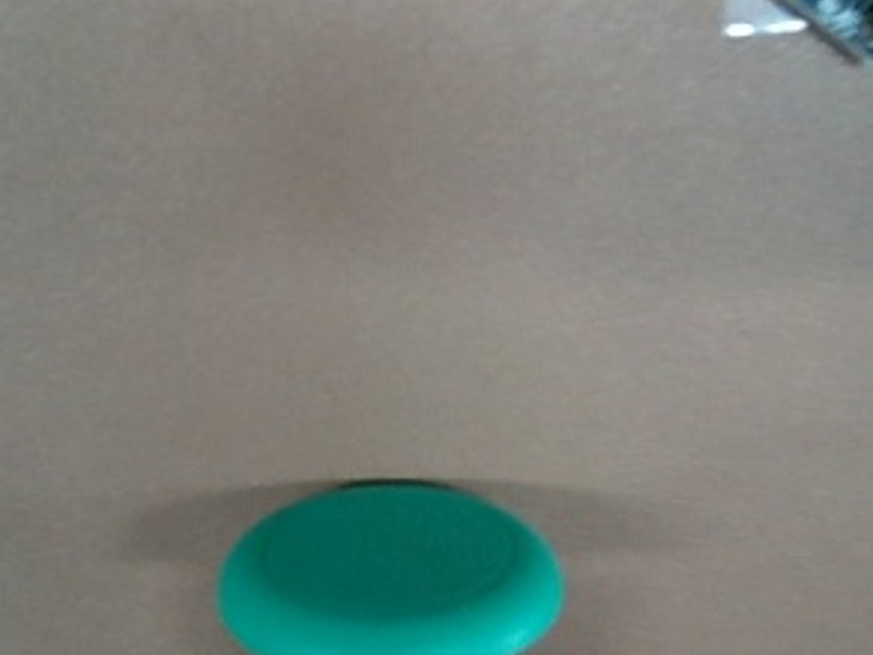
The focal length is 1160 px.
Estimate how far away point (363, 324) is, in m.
0.142
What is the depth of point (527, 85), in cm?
13.4
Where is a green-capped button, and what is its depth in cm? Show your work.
Position in the image: (378, 590)
Endpoints: (219, 593), (560, 593)
Size in the image = 560 - 219 = 341 px
True size ~ 3.9 cm
Depth = focal length * true size / size in the image = 1160 * 3.9 / 341 = 13.3 cm
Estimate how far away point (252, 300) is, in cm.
14.0
